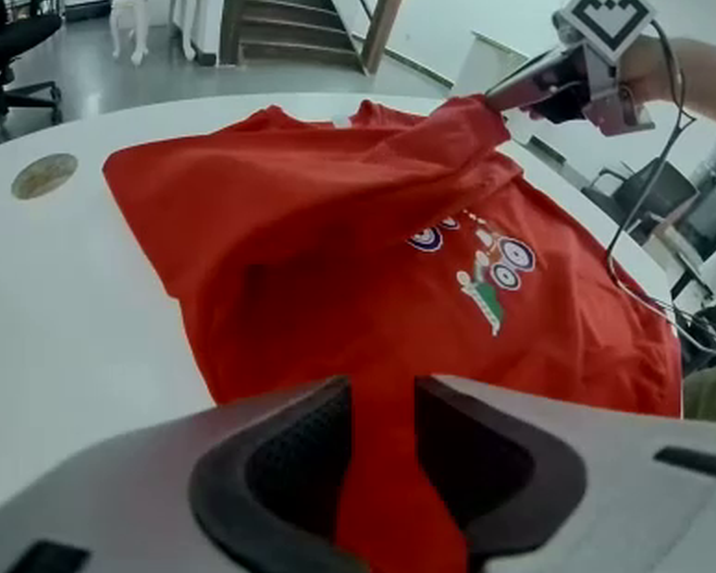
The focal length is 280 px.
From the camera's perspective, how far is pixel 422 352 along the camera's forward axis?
151 mm

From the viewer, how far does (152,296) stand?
0.433 feet

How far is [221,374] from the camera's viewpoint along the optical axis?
4.32 inches

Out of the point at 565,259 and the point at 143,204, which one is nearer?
the point at 143,204

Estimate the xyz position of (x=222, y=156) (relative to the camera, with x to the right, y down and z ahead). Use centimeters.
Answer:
(-7.5, -6.9, 13.4)

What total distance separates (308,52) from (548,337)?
8.780 ft

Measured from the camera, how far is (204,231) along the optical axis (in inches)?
4.70

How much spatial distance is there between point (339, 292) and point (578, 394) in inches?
6.14

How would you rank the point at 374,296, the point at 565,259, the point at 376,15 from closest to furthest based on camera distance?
the point at 374,296, the point at 565,259, the point at 376,15

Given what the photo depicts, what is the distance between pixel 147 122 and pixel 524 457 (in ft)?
1.128

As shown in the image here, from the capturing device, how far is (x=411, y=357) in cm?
14.7

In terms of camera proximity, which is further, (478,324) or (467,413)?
(478,324)

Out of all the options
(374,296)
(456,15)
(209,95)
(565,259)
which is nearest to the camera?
(374,296)

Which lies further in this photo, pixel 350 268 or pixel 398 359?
pixel 350 268

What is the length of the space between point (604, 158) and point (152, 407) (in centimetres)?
341.2

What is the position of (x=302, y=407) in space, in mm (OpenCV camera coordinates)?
(-16, 35, 79)

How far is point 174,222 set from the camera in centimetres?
12.4

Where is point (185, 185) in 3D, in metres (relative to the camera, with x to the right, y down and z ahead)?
(-0.090, -0.050, 0.127)

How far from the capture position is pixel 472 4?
2.042 meters

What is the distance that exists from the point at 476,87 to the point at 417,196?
124.93 inches

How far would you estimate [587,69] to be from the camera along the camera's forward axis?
151 mm

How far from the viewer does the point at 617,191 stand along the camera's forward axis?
5.660 feet

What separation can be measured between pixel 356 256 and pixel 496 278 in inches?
4.58
